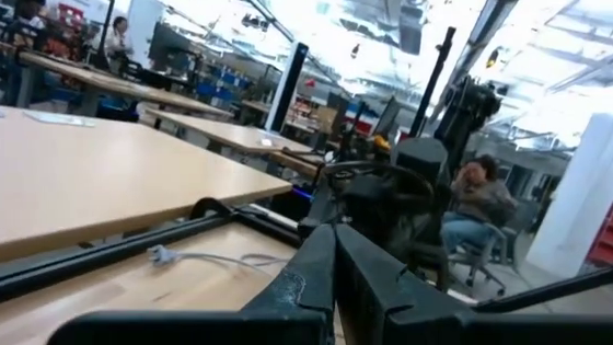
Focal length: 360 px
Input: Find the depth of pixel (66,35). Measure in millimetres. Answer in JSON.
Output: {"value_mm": 3646}
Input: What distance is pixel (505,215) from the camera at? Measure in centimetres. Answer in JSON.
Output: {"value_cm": 319.5}
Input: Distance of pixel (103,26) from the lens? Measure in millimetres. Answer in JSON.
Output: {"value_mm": 4215}
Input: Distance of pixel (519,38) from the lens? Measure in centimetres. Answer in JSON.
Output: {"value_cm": 430.0}
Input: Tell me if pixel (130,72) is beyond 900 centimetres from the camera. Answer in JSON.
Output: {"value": false}
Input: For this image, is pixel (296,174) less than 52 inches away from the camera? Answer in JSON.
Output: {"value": false}
